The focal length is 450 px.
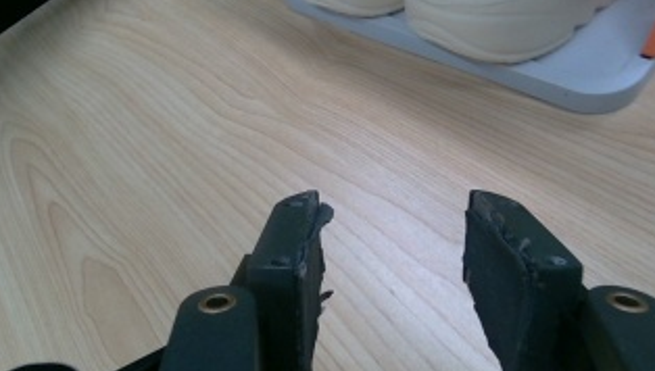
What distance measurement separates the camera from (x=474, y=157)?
206mm

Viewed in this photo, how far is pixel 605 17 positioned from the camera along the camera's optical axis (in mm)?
213

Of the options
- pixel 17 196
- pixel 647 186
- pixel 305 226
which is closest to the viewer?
pixel 305 226

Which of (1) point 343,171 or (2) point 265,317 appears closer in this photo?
(2) point 265,317

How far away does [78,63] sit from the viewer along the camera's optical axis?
0.37 m

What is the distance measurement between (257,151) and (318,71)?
0.207 ft

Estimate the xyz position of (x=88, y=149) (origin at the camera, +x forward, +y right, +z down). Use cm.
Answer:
(30.4, -15.4, -2.3)

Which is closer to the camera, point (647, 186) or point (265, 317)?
point (265, 317)

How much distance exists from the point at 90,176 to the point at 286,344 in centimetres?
25.4

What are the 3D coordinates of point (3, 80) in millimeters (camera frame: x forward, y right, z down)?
(397, -269, -87)

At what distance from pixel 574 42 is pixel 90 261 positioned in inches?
10.56

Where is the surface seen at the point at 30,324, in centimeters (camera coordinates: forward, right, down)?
(23.4, -15.0, 7.0)

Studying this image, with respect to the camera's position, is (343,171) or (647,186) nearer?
(647,186)

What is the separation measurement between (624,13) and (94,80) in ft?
1.13

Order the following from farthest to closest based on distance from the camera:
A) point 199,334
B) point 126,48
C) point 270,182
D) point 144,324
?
point 126,48 > point 270,182 > point 144,324 > point 199,334

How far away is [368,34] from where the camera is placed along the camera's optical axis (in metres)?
0.28

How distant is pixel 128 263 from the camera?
23.6 centimetres

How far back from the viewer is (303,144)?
24.5cm

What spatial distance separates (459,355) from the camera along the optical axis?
159 millimetres

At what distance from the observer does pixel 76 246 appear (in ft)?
0.84

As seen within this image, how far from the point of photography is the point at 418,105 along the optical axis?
0.770 feet

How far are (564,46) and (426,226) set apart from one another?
110 mm

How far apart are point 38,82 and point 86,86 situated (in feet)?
0.19
